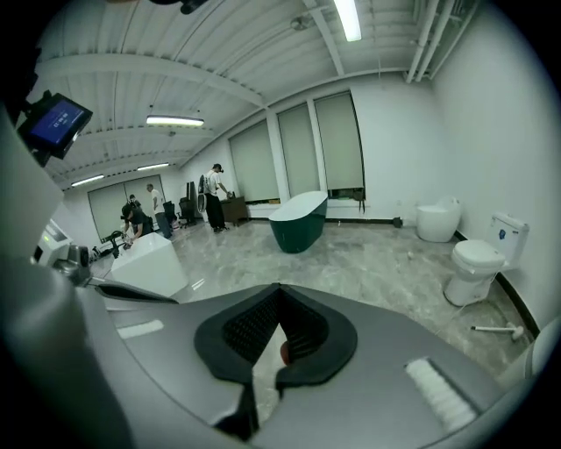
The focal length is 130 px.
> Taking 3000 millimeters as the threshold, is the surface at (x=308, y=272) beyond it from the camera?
No
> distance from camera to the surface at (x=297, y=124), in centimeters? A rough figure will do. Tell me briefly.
The surface at (x=297, y=124) sits 251 centimeters from the camera.
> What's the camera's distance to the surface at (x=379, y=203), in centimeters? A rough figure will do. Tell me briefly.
The surface at (x=379, y=203) sits 211 centimeters from the camera.
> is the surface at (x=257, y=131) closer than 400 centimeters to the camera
Yes
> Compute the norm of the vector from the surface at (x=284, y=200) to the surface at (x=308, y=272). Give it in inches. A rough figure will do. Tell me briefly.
Between the surface at (x=284, y=200) and the surface at (x=308, y=272), the distance is 80 inches.
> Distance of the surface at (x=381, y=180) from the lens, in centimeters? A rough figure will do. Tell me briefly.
Relative to the camera, the surface at (x=381, y=180) sits at a depth of 198 centimeters.
